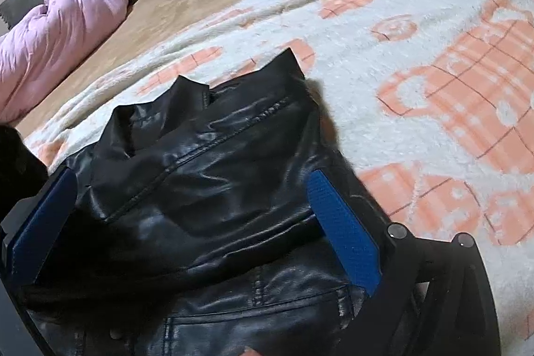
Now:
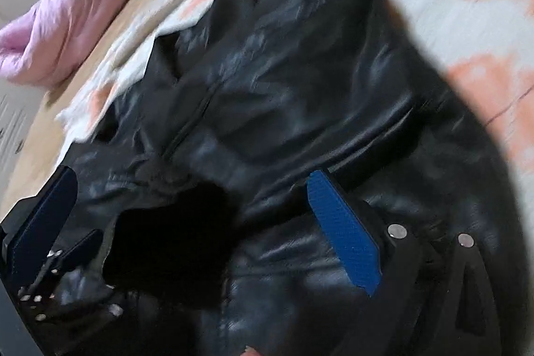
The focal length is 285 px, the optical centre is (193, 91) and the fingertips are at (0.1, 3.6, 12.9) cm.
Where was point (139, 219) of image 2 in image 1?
[86, 269]
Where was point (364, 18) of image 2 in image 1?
[300, 130]
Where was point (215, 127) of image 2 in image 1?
[163, 204]
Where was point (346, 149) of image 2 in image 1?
[271, 231]
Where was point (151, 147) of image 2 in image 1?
[99, 209]
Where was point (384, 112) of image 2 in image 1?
[303, 206]
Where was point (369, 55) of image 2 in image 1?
[300, 160]
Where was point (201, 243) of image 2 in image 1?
[148, 294]
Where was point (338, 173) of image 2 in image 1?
[264, 247]
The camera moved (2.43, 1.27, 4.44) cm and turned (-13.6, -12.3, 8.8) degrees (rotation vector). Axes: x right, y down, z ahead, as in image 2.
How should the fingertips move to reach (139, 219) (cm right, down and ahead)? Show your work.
Match in image 1: (86, 269)
Lens distortion: too large to triangulate
Estimated depth ~ 16.4 cm
Right of the camera ~ -3.4 cm
Down from the camera ~ 8.1 cm
From the fingertips = (right, down, depth) - fingertips = (-3.4, 8.1, 16.4) - (0.1, 3.6, 12.9) = (-3.5, 4.5, 3.5) cm
Would closing now pinch that exact spot? no
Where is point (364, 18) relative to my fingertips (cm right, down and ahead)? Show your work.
Match in image 1: (300, 130)
Lens distortion: too large to triangulate
Estimated depth ~ 16.7 cm
Right of the camera ~ 11.8 cm
Down from the camera ~ -5.0 cm
From the fingertips = (right, down, depth) - fingertips = (11.8, -5.0, 16.7) - (0.1, 3.6, 12.9) = (11.7, -8.6, 3.8) cm
Would closing now pinch that exact spot? no
